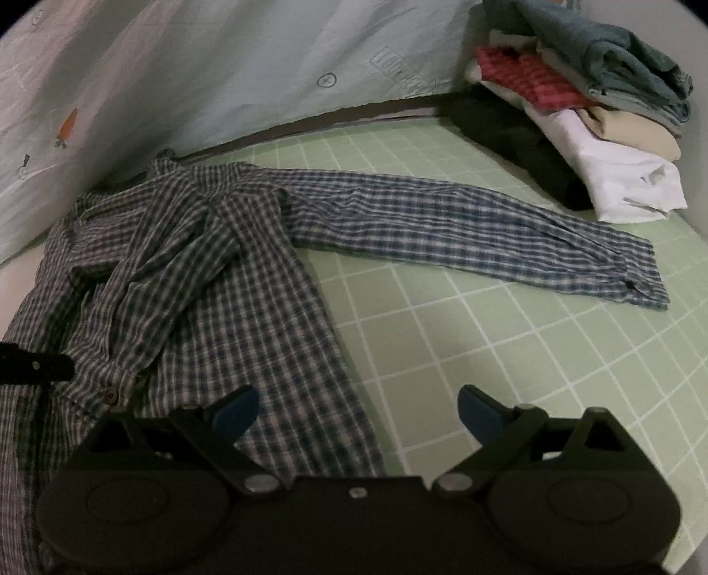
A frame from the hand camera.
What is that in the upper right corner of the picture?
A stack of folded clothes or cloths
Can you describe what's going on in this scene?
A dark checked shirt is spread out on a pale green surface with a white grid pattern, with one sleeve stretched out to the right. A pile of folded fabric items sits behind it, and a whitish sheet with small printed pictures hangs at the back. Dark gripper parts show along the bottom edge.
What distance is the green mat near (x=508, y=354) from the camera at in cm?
19.5
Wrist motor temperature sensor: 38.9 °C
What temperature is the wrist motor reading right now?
38.9 °C
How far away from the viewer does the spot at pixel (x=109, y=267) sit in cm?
25.1
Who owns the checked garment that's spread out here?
I can't tell from the photo who owns it.
